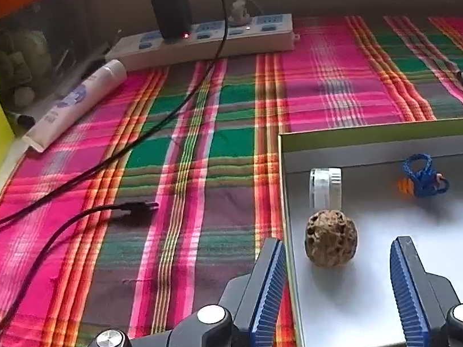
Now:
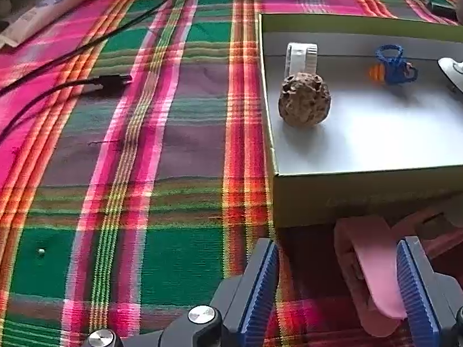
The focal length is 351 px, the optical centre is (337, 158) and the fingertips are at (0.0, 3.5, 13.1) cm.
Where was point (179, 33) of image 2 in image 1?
[201, 145]
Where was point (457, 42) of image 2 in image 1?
out of view
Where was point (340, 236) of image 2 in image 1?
out of view
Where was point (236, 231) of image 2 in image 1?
out of view
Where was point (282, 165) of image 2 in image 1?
[309, 332]
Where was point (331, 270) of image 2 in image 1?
out of view
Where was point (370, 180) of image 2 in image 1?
out of view
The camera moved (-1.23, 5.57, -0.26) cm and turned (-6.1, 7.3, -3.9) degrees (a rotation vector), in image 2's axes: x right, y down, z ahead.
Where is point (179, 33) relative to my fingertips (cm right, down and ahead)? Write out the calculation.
In image 1: (201, 145)
Lens distortion: too large to triangulate
Depth by eye ~ 25.5 cm
Right of the camera ~ -13.0 cm
Down from the camera ~ -10.3 cm
Offset = (right, down, depth) - fingertips = (-13.0, -10.3, 25.5) - (0.0, 3.5, 13.1) = (-13.0, -13.8, 12.4) cm
Between the fingers? no
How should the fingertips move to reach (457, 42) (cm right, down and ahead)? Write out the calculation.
In image 1: out of view, so can't triangulate
Depth by eye ~ 26.9 cm
Right of the camera ~ 10.0 cm
Down from the camera ~ -9.7 cm
Offset = (right, down, depth) - fingertips = (10.0, -9.7, 26.9) - (0.0, 3.5, 13.1) = (10.0, -13.2, 13.8) cm
Between the fingers? no
